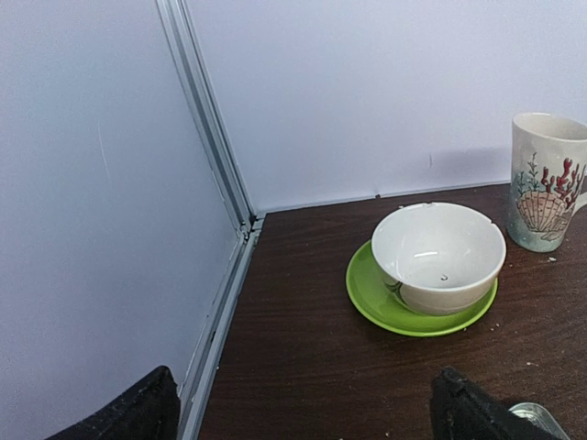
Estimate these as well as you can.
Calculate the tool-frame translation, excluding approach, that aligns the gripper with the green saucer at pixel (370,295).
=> right: 6.3 cm and down: 9.0 cm
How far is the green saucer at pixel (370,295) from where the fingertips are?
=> 20.5 cm
